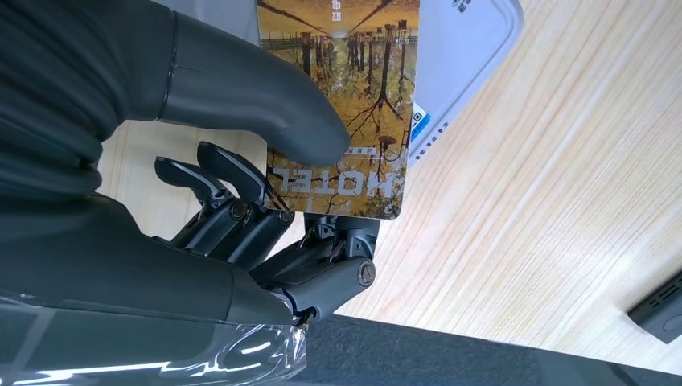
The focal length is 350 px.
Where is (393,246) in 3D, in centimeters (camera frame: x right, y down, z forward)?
(3.4, 3.1, 21.7)

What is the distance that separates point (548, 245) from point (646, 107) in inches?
3.81

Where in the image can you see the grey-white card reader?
[470, 48]

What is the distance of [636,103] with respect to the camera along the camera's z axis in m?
0.188

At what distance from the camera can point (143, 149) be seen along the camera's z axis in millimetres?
182

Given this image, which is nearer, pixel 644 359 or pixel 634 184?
pixel 634 184

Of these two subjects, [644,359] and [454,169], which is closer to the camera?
[454,169]

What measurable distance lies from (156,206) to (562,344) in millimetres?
327

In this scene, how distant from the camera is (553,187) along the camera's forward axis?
0.210 metres

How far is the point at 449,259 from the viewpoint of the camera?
228mm

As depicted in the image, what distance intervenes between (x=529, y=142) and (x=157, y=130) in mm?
201

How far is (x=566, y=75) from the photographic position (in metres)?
0.176

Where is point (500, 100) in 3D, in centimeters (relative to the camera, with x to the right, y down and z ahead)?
(8.3, -5.0, 17.9)

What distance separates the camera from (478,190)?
0.204 m

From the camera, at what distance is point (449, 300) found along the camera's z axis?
0.245m

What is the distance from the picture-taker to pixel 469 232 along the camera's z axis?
0.718ft

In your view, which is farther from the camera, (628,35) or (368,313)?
(368,313)

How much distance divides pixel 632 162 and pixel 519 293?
112 mm
